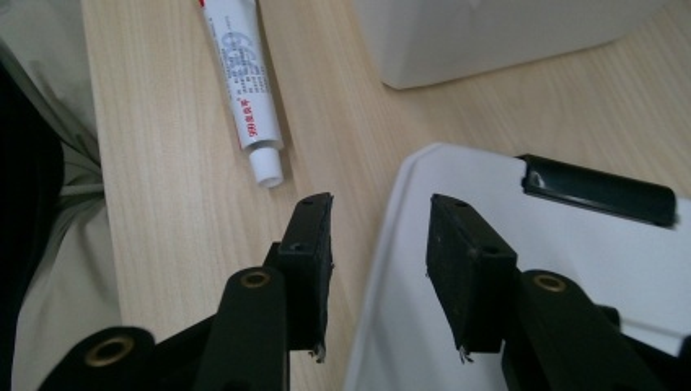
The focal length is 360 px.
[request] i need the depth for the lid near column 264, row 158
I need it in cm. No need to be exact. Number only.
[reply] 17
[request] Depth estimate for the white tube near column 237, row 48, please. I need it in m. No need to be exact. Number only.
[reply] 0.19
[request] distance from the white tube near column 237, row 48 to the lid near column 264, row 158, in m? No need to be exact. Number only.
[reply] 0.07
